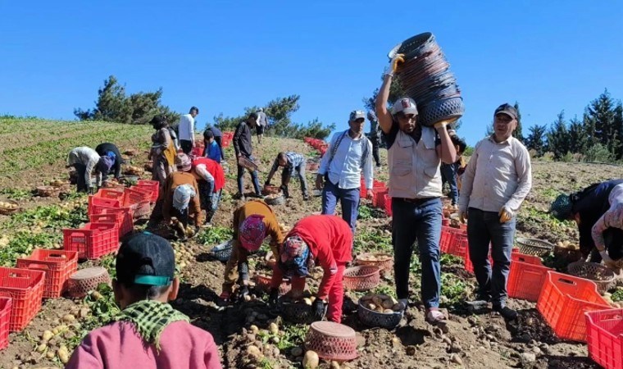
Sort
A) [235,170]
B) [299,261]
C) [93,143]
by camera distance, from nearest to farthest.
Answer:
1. [299,261]
2. [235,170]
3. [93,143]

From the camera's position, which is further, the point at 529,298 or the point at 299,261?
the point at 529,298

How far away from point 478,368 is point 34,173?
13.2m

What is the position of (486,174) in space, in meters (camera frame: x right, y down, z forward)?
(1.59, -0.09, 4.79)

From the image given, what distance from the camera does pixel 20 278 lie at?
16.4 feet

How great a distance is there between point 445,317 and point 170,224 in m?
4.12

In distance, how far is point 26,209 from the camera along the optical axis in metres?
9.66

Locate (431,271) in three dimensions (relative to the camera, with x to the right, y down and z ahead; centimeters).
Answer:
(101, 73, 442)

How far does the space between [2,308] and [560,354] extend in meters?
4.55

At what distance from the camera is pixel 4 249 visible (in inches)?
266

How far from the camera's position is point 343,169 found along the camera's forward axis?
235 inches

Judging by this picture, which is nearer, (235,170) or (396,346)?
(396,346)

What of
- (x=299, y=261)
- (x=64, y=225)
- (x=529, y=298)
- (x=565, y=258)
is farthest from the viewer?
(x=64, y=225)

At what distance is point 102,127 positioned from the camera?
2636 cm

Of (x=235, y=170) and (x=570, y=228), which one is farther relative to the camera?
(x=235, y=170)

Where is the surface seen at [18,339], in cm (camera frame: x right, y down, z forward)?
(-245, 129, 441)

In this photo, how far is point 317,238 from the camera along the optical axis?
4352 millimetres

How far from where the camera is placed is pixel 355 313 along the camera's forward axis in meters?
4.88

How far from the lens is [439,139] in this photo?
4.35m

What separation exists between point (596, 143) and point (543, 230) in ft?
102

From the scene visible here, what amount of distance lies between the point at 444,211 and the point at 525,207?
9.36 ft

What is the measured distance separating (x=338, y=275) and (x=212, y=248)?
2833 mm

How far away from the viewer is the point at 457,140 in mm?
4566
